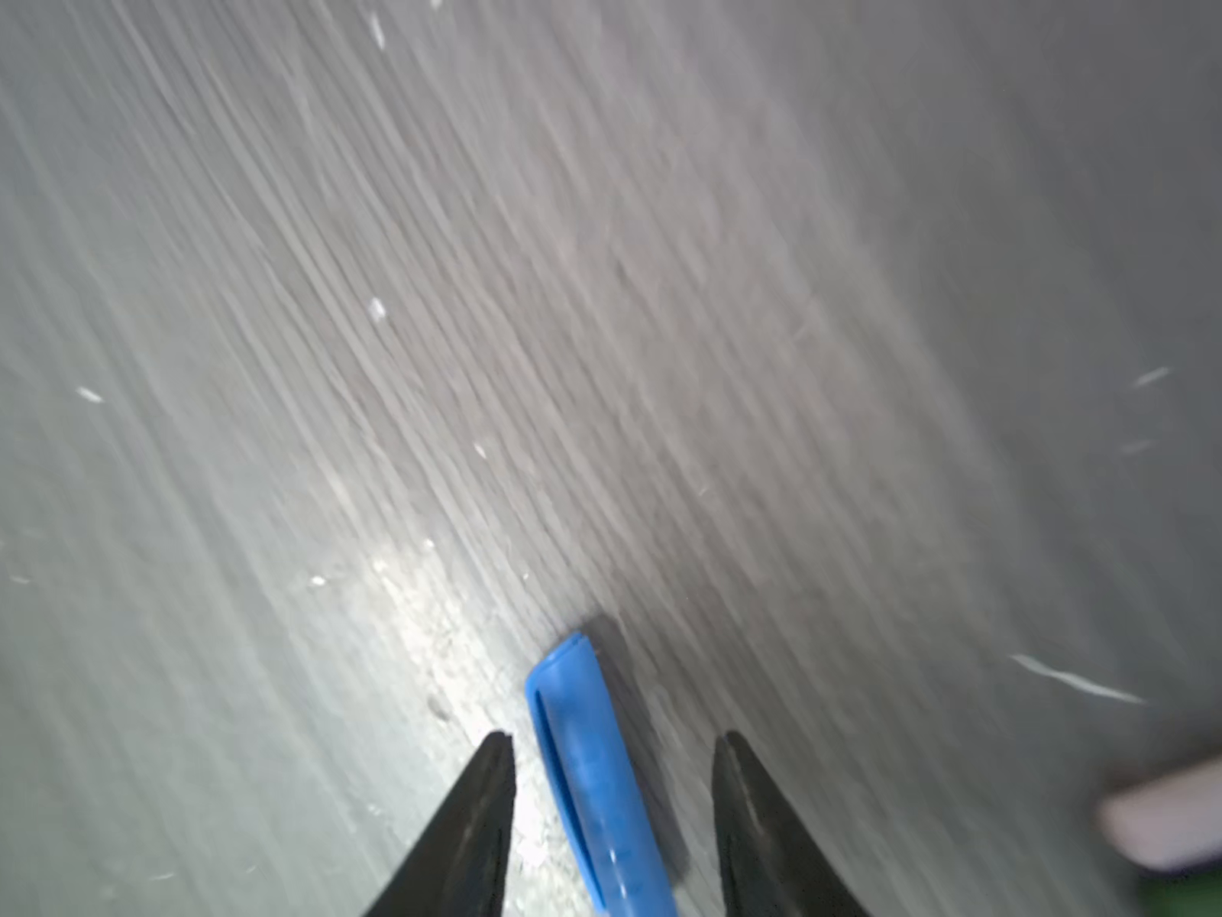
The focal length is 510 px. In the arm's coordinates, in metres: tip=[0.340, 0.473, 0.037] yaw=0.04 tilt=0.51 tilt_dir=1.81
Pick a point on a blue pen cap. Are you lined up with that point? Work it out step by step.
Blue pen cap: pixel (585, 756)
Where the gripper would land: (615, 733)
Gap right in the picture: about -0.006 m
Gap up in the picture: about -0.004 m
Picture right, in the arm's axes = (cos(yaw), sin(yaw)) = (cos(0.04), sin(0.04)) = (0.999, 0.040)
Picture up, in the arm's axes = (-sin(yaw), cos(yaw)) = (-0.040, 0.999)
Move = gap right * picture right + gap up * picture up = -0.006 * (0.999, 0.040) + (-0.004) * (-0.040, 0.999) = (-0.006, -0.004) m
New position = tip + move = (0.340, 0.473) + (-0.006, -0.004) = (0.334, 0.469) m
Distance to move = sqrt((-0.006)^2 + (-0.004)^2) = 0.007 m
Lined up (within 0.02 m)? 0.007 < 0.02, so yes
